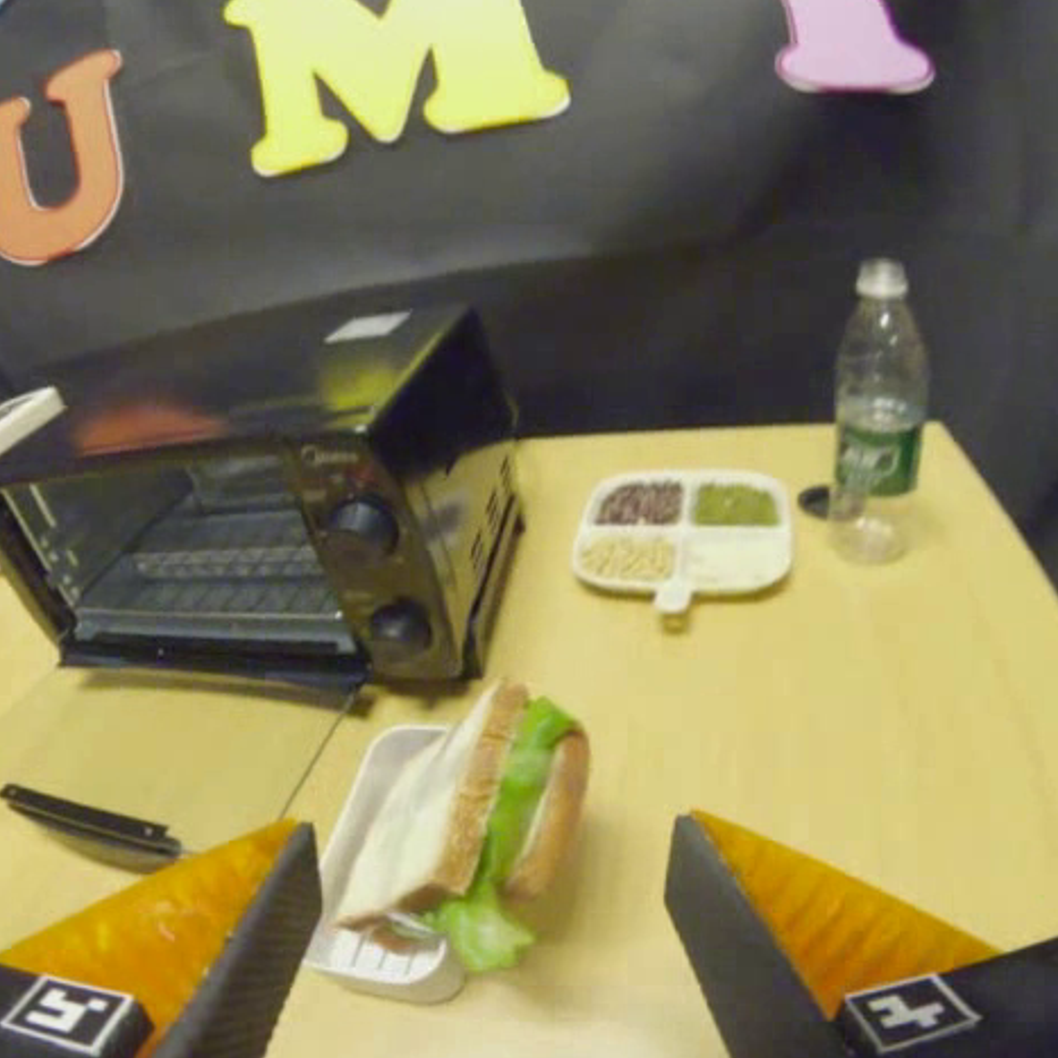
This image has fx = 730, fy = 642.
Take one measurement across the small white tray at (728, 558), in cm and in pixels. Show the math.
Real span ≈ 16.4 cm
Edges: (574, 542), (791, 542)
Span in the image = 791 − 574 = 217 px
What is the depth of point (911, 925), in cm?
8.8
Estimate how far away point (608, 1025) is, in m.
0.232
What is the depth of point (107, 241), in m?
0.739
